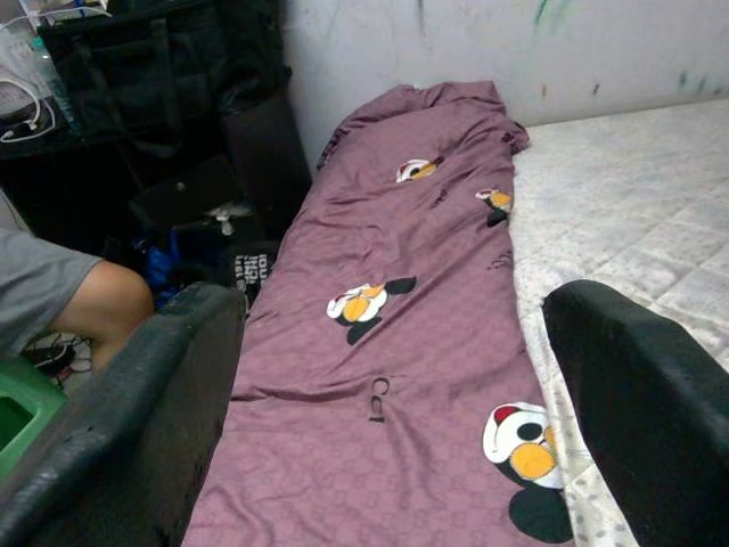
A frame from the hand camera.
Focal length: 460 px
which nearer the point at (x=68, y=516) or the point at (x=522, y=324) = point at (x=68, y=516)
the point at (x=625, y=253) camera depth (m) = 0.669
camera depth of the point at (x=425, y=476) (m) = 0.430
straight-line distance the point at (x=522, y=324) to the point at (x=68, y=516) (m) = 0.597
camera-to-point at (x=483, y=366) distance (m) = 0.521
